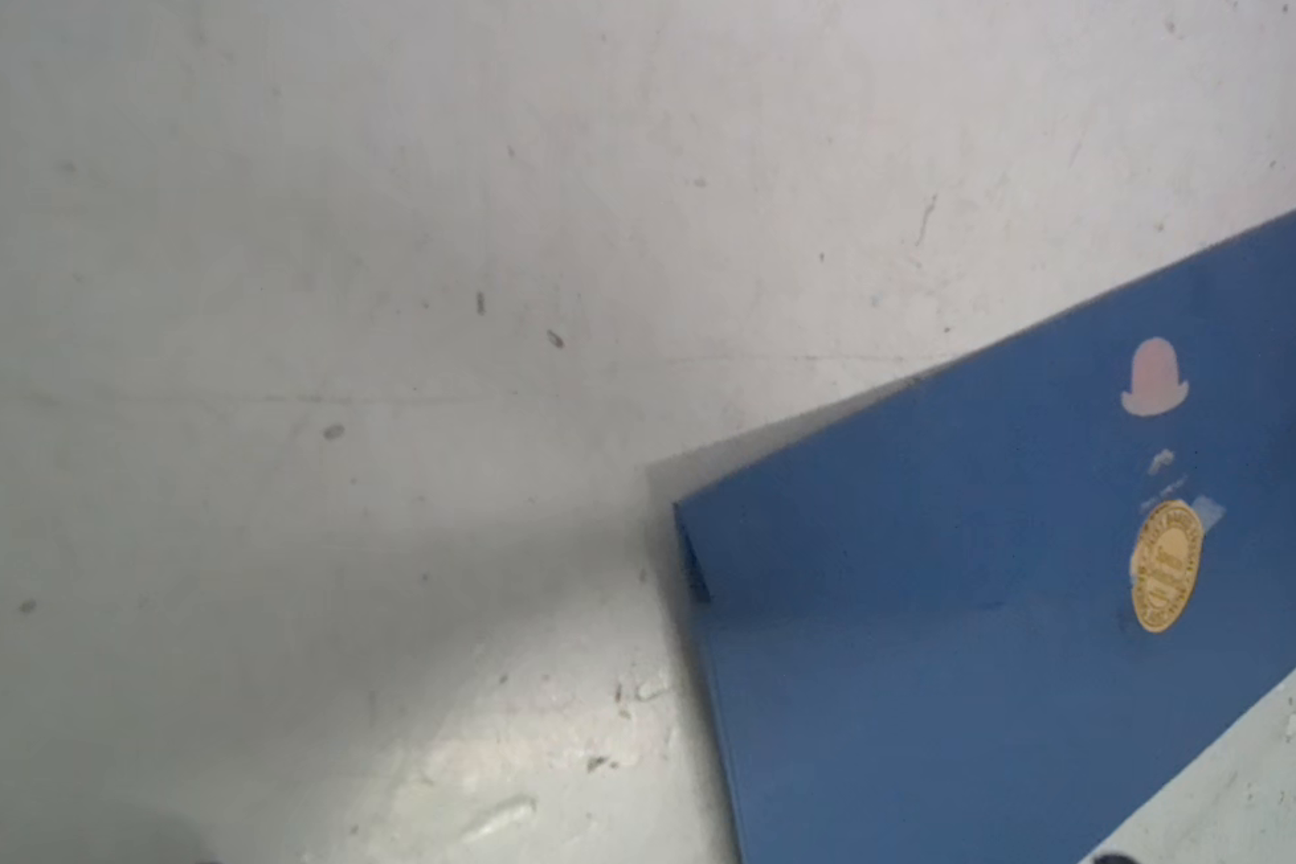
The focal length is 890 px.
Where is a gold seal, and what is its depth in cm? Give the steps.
Position in the image: (1168, 540)
Opposite edges: (1159, 633), (1171, 501)
Span in the image = √((1171 − 1159)² + (633 − 501)²) = 133 px
Physical span ≈ 2.6 cm
Distance = focal length × physical span ÷ span in the image = 890 × 2.6 ÷ 133 = 17.4 cm
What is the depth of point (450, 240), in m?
0.098
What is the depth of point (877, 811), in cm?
14.9
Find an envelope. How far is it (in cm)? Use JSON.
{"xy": [1000, 590], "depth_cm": 15.7}
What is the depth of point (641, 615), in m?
0.119
